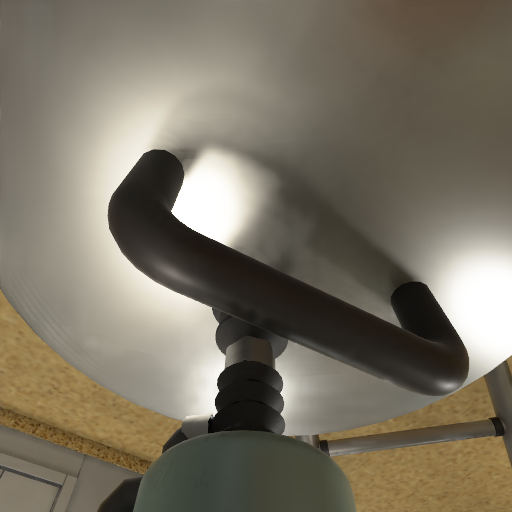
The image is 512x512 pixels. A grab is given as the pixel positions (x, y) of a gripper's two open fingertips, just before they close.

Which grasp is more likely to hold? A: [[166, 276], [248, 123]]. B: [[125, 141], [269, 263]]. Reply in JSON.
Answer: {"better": "A", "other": "finger_hits_object"}

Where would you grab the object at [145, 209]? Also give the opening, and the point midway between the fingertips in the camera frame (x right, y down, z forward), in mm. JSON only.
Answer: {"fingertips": [[358, 371], [405, 187]], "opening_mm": 59, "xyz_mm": [33, 10, 109]}

